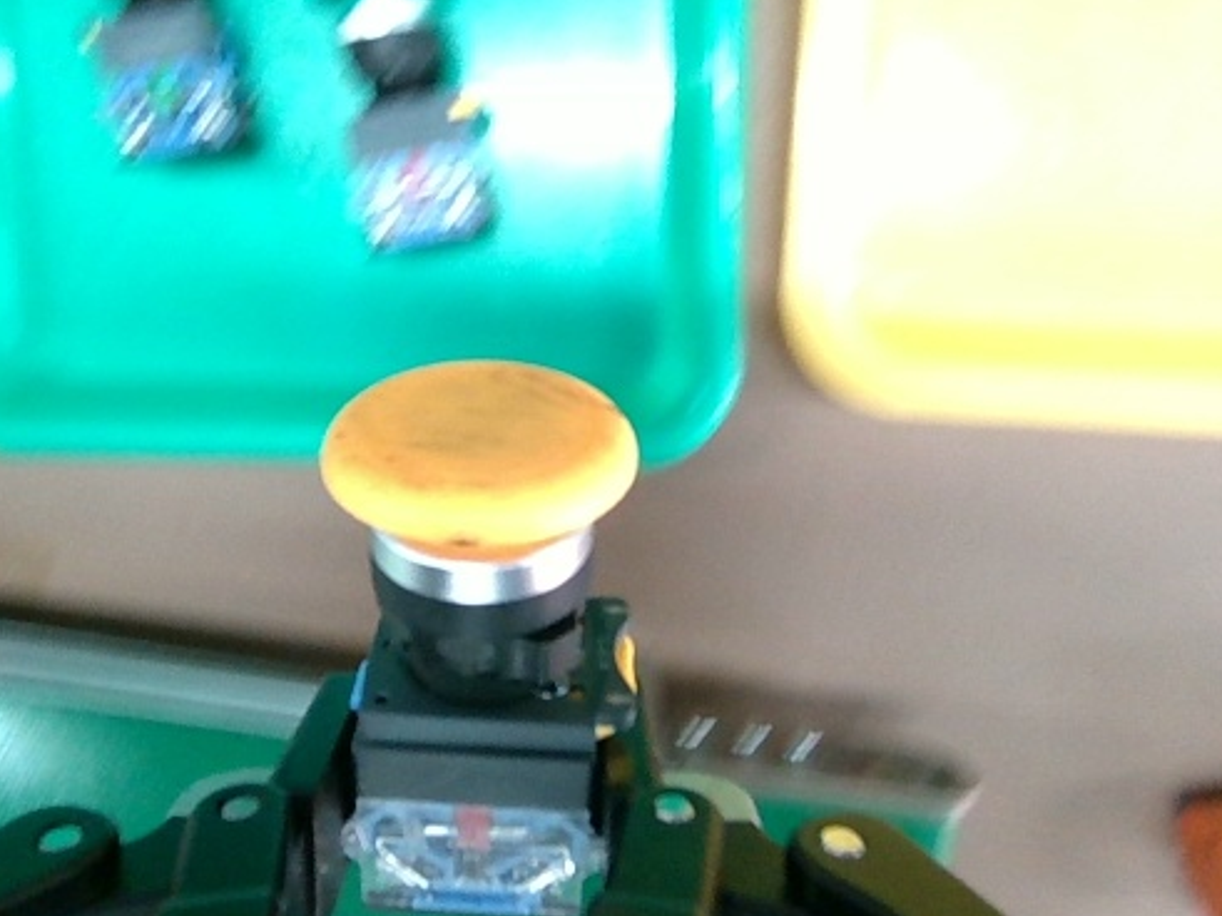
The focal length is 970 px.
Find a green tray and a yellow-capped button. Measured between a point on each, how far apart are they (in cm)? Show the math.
Green tray: at (100, 304), depth ~ 31.0 cm
Yellow-capped button: at (471, 456), depth ~ 12.5 cm
Difference in the image plane ~ 14.0 cm
Depth difference = 31.0 - 12.5 = 18.5 cm
Total distance = sqrt(difference in the image plane**2 + depth difference**2) = sqrt(14.0**2 + 18.5**2) = 23.2 cm
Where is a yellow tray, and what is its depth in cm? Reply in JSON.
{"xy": [1068, 168], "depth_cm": 28.0}
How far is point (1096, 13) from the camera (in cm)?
27.2
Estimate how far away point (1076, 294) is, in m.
0.286
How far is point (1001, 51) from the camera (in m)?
0.275
